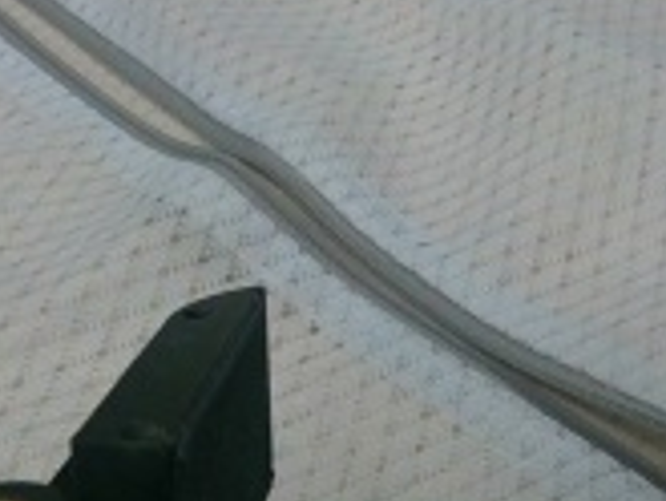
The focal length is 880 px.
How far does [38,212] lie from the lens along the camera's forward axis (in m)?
0.202

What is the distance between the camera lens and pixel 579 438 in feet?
0.505

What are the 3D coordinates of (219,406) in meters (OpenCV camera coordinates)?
(-0.010, 0.014, 0.081)

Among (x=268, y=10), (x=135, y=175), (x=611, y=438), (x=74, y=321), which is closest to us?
(x=611, y=438)

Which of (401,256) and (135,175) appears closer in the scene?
(401,256)

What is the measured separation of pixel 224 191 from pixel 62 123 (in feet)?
0.166

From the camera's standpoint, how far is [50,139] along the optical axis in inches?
8.59

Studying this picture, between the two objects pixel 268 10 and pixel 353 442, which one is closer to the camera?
pixel 353 442

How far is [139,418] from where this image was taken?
0.075 metres

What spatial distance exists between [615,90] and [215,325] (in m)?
0.142

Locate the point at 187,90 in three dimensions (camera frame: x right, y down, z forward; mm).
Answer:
(-35, -39, 222)

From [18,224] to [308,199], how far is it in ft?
0.208

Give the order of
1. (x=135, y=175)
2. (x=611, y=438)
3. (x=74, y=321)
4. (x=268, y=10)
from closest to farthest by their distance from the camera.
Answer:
(x=611, y=438) < (x=74, y=321) < (x=135, y=175) < (x=268, y=10)

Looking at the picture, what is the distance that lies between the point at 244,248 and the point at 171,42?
2.89 inches

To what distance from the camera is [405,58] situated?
0.731ft

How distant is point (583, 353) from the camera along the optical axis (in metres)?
0.164

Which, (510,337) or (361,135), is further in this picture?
(361,135)

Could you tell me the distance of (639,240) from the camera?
17.9cm

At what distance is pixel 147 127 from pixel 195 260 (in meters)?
0.045

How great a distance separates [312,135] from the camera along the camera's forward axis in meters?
0.207

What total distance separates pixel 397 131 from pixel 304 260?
4.3 centimetres

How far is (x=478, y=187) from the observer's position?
0.634 feet

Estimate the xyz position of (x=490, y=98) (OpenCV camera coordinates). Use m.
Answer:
(0.038, -0.036, 0.210)
